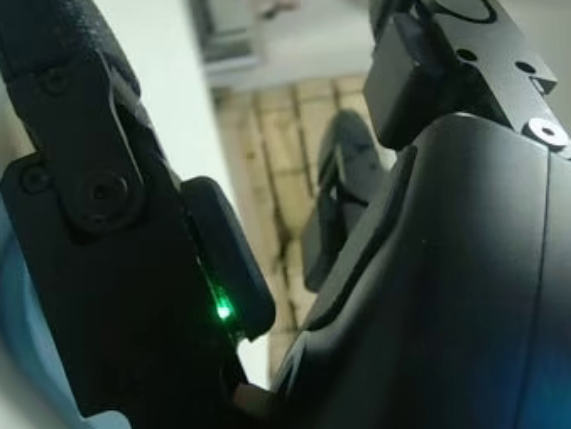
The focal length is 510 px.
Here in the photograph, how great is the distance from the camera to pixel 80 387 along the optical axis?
6.9 cm

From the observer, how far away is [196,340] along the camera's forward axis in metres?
0.071

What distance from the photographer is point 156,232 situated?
74 mm

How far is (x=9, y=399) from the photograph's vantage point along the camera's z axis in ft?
0.575

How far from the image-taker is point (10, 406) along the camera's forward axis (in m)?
0.175

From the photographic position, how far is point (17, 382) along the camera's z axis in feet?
0.595

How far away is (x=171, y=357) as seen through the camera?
0.231 ft

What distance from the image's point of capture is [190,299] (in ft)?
0.238
